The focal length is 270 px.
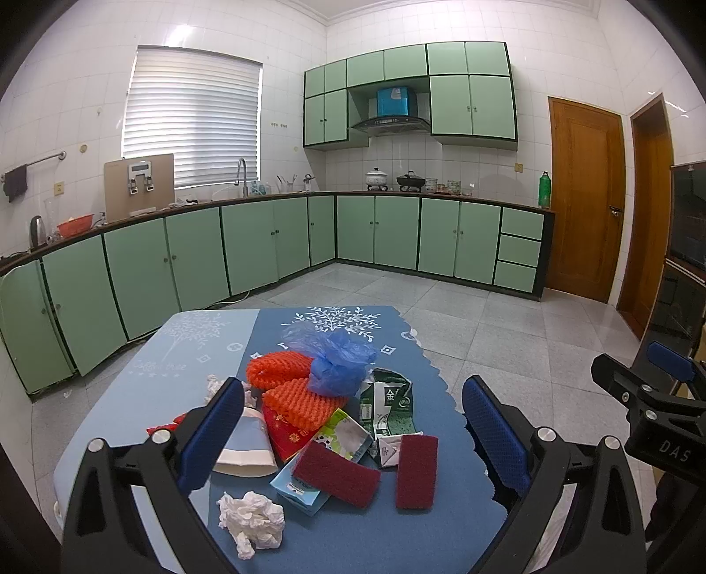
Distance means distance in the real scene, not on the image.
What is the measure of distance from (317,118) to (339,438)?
3.195 meters

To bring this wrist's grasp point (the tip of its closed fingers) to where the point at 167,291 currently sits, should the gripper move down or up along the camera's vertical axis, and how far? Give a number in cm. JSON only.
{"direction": "up", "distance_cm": 9.6}

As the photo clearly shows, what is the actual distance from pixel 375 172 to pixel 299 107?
1.264m

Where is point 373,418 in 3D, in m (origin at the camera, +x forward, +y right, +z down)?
(0.318, 0.026, 0.148)

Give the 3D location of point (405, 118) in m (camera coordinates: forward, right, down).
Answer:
(2.071, 0.489, -1.687)

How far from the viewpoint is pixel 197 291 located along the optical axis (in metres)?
1.647

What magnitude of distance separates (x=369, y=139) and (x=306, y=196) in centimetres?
117.9

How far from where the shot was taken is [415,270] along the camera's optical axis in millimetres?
2481

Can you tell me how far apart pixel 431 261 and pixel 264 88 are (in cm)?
249.1

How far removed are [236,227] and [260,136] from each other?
123.2cm

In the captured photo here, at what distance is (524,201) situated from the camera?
2.123 metres

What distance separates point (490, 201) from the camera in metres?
1.906

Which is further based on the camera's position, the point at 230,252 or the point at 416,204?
the point at 416,204

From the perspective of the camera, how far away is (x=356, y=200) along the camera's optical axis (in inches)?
100.88

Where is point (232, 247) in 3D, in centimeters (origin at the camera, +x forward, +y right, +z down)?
(182.2, -88.3, -39.0)

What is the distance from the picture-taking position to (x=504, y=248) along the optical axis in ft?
6.415

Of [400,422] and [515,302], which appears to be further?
[515,302]

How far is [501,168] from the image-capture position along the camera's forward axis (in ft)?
6.997

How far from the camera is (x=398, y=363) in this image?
0.443 m

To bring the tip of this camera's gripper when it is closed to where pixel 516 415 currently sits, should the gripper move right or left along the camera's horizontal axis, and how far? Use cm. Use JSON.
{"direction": "right", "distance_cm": 5.7}

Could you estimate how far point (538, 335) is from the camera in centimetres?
143.7

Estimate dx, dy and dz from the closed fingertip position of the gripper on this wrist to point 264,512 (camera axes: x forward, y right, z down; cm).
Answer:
(4.3, -7.8, 15.2)

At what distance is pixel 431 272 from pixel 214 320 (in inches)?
83.48

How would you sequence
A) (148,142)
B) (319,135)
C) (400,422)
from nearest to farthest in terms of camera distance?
(400,422) < (148,142) < (319,135)

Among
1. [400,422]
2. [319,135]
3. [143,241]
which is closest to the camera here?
[400,422]

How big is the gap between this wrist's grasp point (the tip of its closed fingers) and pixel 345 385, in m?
0.193

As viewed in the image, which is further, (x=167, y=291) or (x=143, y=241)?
(x=167, y=291)
